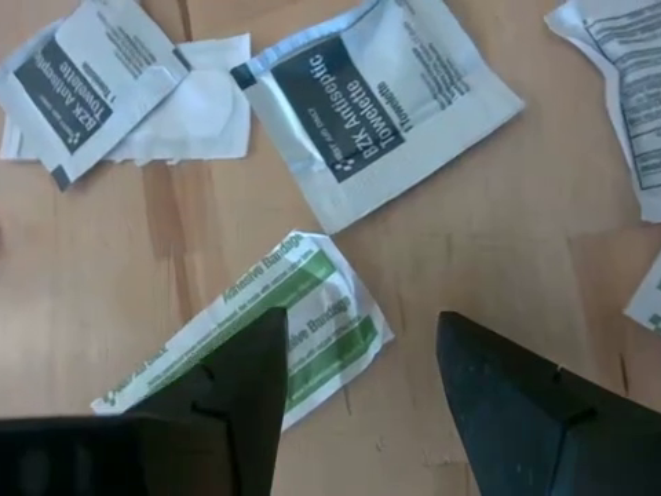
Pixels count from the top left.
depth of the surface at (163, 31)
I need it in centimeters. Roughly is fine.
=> 14 centimeters.
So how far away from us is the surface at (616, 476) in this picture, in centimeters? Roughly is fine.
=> 5 centimeters.
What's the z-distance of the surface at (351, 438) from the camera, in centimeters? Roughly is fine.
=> 11 centimeters.
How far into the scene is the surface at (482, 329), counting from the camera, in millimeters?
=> 95 millimeters.
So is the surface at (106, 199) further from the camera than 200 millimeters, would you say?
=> No.
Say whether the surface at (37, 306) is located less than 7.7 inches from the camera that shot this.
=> Yes.
